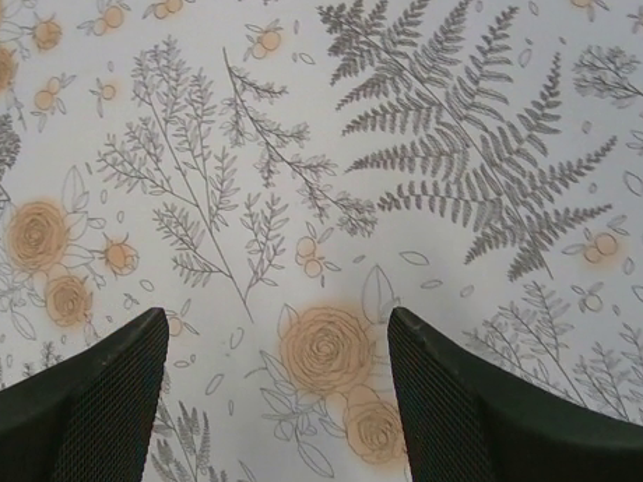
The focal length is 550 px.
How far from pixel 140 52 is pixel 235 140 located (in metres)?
0.077

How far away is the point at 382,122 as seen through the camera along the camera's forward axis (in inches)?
10.05

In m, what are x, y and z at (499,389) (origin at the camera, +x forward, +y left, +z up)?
(0.092, -0.029, -0.025)

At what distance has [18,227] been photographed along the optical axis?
0.293 meters

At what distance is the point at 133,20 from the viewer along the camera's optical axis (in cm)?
29.1

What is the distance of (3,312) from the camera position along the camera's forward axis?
290 mm

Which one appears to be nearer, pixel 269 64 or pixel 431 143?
pixel 431 143

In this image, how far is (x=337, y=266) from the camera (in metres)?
0.252

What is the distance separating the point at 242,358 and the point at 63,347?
0.331 feet

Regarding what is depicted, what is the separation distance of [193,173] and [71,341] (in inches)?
4.30

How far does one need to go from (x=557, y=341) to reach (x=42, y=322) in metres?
0.251

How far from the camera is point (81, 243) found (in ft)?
0.929

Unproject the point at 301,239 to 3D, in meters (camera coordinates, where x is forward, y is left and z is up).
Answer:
(0.257, 0.010, 0.001)

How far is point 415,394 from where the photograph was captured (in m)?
0.123

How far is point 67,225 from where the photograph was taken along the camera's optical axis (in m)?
0.286

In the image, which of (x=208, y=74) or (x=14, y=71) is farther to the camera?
(x=14, y=71)

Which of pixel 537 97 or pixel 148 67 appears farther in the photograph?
pixel 148 67
